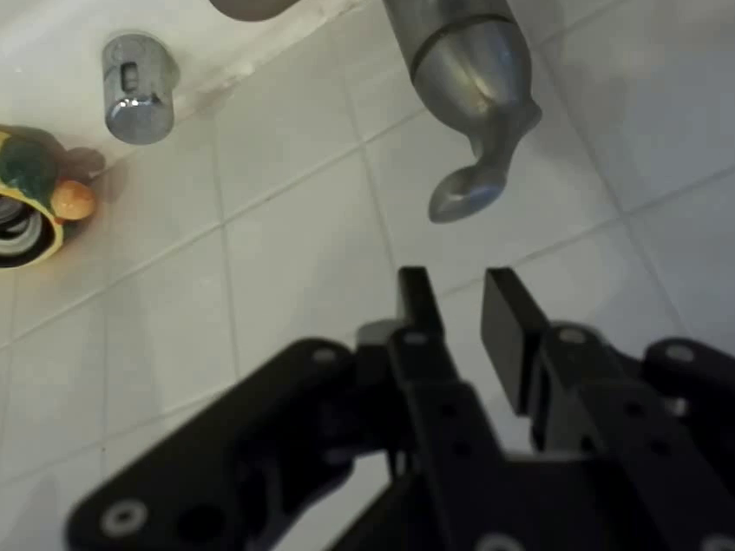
[request] Please estimate the real-world length of the chrome cap at (139, 91), taking its longest visible dimension.
[reply] 7.7 cm
[request] With the gripper opened to 3 cm, will the chrome cap at (139, 91) fit between the fingers? Reply YES or NO.
[reply] NO
[request] How far into the scene is the tap at (444, 21), counting from the camera?
[reply] 26.8 cm
[request] Please determine how far apart the chrome cap at (139, 91) and the tap at (444, 21) are.
[reply] 21.6 cm
[request] What depth does the camera see the chrome cap at (139, 91) at?
[reply] 40.0 cm
